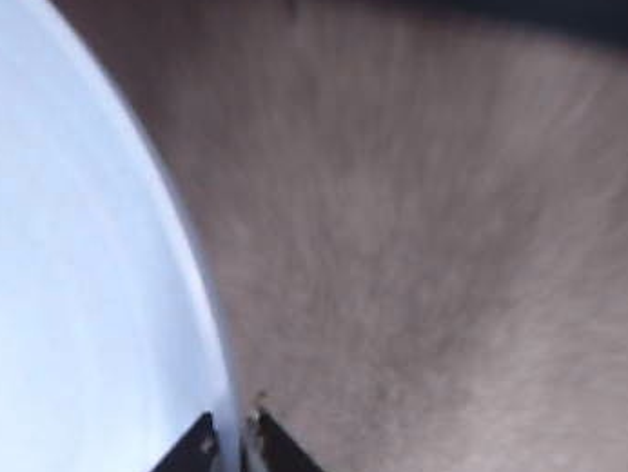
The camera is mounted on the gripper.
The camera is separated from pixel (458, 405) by 22.0 cm.
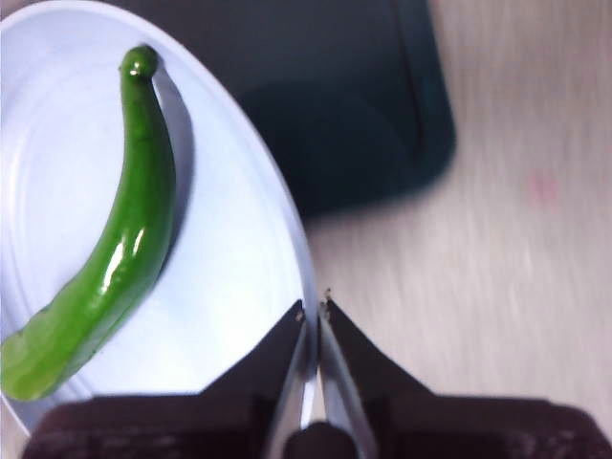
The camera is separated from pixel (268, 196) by 14.0 cm.
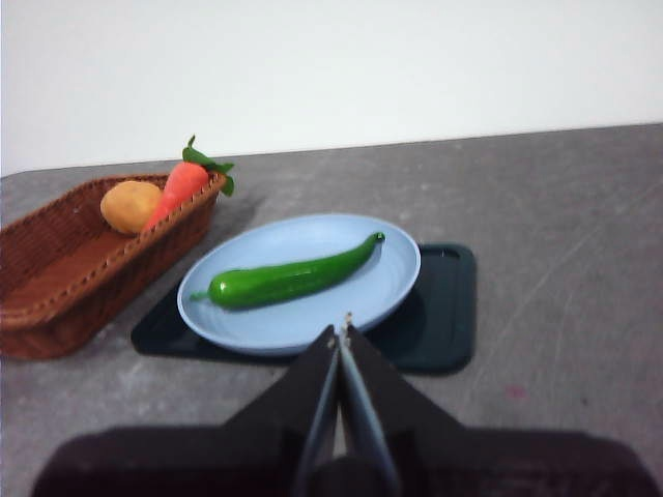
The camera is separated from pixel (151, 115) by 80.1 cm.
